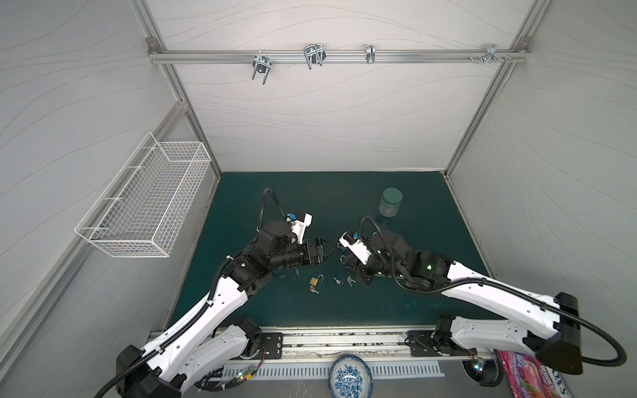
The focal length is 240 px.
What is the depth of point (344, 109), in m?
0.997
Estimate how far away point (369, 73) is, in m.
0.889
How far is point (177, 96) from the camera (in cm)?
92.0
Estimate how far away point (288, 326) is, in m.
0.792
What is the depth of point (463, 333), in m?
0.613
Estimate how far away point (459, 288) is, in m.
0.476
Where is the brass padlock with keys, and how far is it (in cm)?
(313, 282), 87.5 cm
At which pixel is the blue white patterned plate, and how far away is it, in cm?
(349, 376), 69.6 cm
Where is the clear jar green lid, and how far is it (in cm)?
(389, 205), 102.7 cm
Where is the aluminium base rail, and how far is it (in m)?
(310, 343), 0.767 m
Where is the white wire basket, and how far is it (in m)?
(143, 210), 0.698 m
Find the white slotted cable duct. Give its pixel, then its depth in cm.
(295, 370), 71.4 cm
